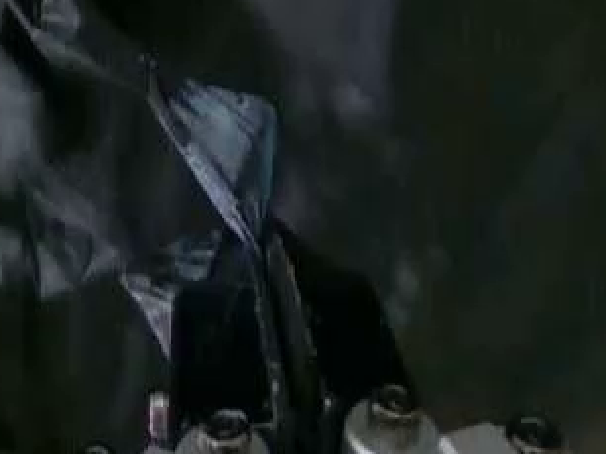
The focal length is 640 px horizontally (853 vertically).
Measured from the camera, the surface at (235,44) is 0.180 metres away.
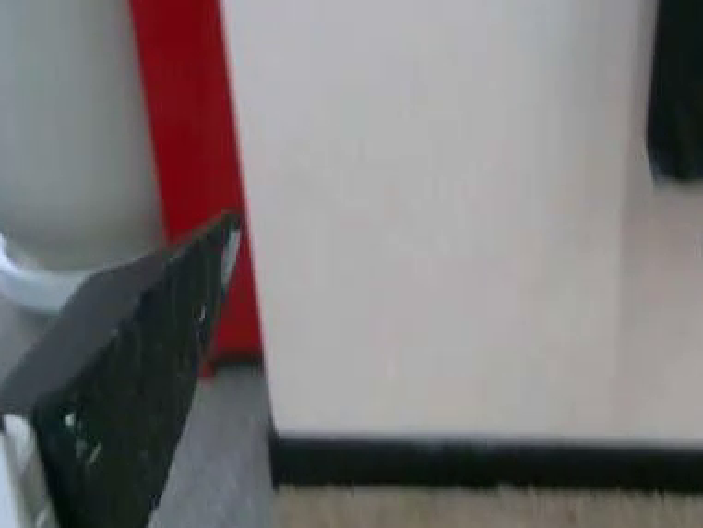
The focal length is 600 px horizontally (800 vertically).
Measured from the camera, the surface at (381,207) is 0.585 metres away.
